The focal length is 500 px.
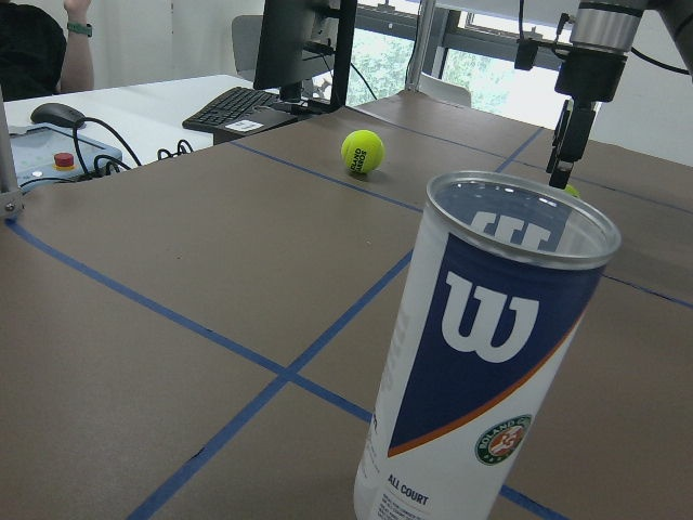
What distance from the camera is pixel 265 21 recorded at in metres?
1.006

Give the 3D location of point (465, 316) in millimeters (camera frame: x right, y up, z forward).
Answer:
(45, -21, 191)

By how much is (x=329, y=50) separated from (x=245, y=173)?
2.309 ft

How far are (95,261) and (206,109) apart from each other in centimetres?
90.2

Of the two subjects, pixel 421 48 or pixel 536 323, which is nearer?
pixel 536 323

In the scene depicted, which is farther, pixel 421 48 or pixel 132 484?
pixel 421 48

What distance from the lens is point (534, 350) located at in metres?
0.191

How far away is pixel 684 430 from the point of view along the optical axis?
0.414 metres

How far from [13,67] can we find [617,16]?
5.178 ft

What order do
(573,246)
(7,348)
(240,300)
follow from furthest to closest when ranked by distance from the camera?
(240,300)
(7,348)
(573,246)

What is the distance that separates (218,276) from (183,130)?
79.4 centimetres

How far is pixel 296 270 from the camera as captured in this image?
535 mm

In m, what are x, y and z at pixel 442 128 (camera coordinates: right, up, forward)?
(0.219, 0.306, 1.150)

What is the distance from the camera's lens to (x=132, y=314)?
0.432 meters

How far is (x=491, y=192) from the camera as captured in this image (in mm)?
228

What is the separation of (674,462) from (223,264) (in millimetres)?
430

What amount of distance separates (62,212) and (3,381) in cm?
26.4

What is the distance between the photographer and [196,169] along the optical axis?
727 millimetres

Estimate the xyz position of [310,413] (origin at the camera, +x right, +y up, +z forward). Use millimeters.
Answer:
(-27, -111, 369)

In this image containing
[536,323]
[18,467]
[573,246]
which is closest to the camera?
[536,323]

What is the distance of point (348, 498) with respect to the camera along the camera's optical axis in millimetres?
314

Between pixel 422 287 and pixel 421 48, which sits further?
pixel 421 48

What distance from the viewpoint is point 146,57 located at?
2.296 m
